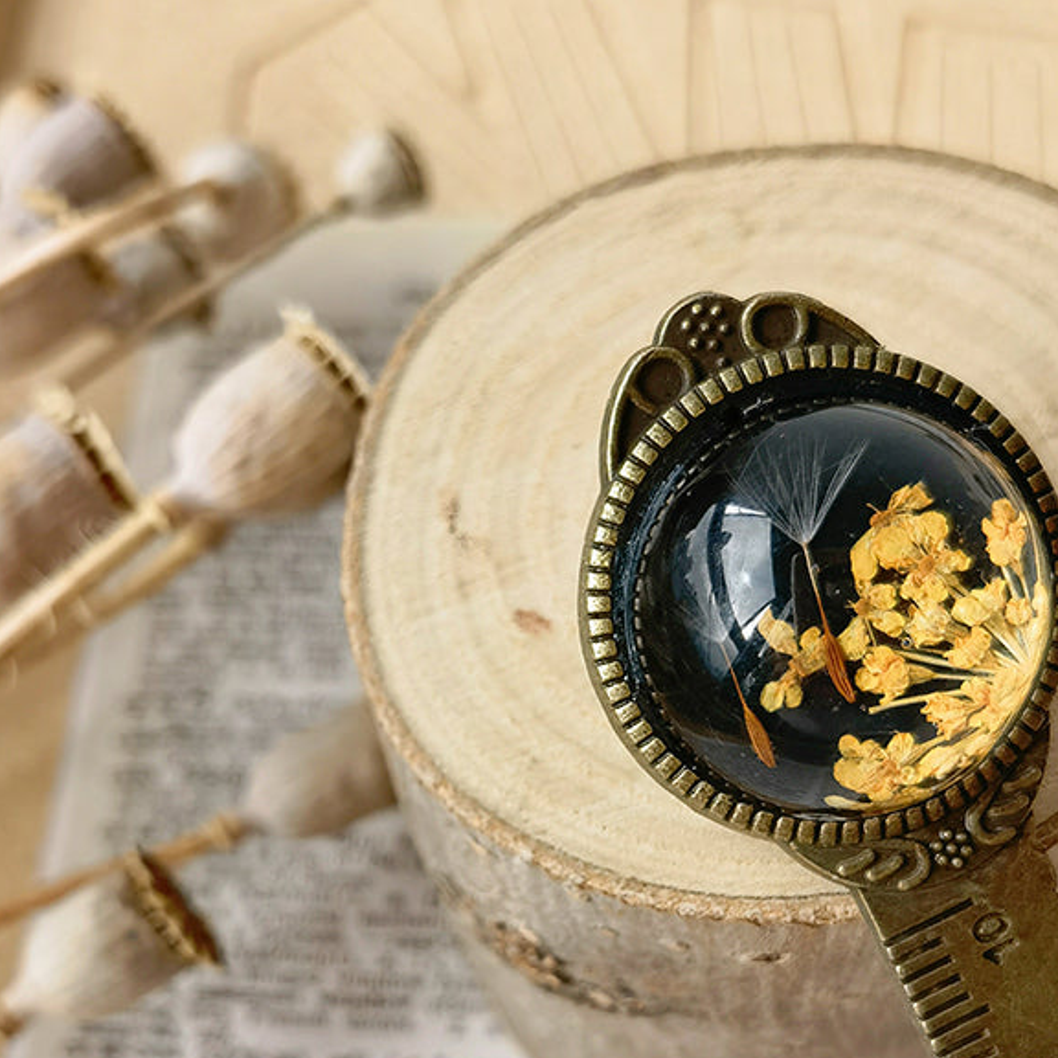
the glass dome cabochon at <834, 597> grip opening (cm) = 2.1
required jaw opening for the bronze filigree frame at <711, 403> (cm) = 2.3
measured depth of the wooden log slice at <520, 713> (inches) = 4.9
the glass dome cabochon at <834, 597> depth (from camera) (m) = 0.113
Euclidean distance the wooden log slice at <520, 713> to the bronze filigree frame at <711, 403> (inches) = 0.8
